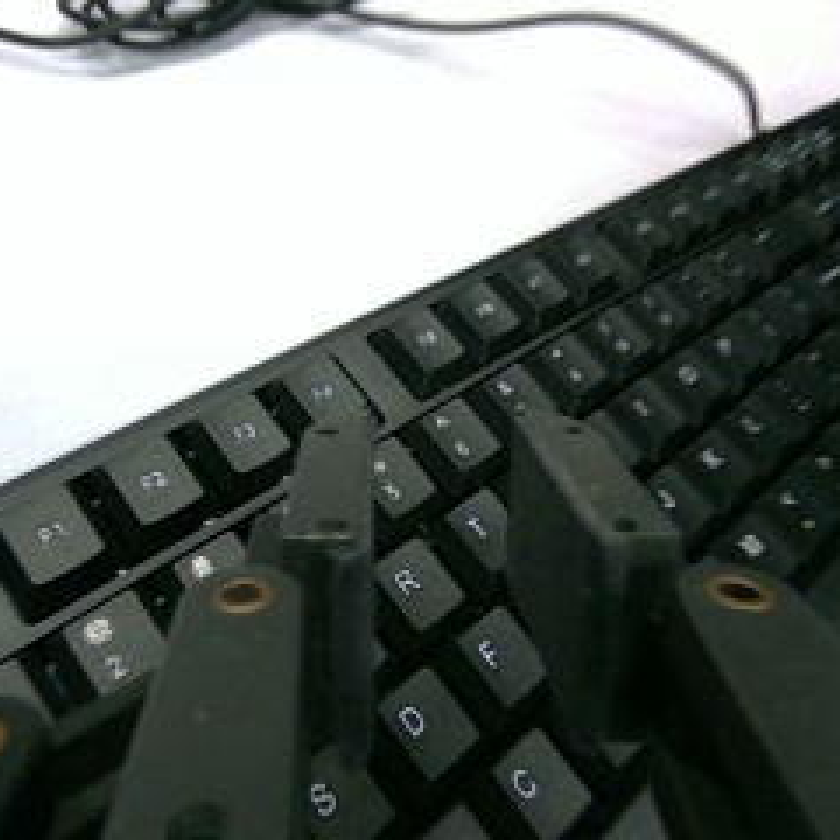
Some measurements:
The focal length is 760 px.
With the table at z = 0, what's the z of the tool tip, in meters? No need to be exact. The fingertips are 0.05 metres off the table.
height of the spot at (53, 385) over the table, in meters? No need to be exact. Measured up from the table, the spot at (53, 385) is at 0.00 metres.
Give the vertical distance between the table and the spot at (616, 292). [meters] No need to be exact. The spot at (616, 292) is 0.02 metres above the table.
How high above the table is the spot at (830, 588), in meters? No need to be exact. Relative to the table, the height of the spot at (830, 588) is 0.02 metres.
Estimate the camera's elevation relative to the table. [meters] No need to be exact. The lens's height over the table is 0.14 metres.
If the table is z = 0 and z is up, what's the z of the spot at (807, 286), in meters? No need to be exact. Measured up from the table, the spot at (807, 286) is at 0.02 metres.
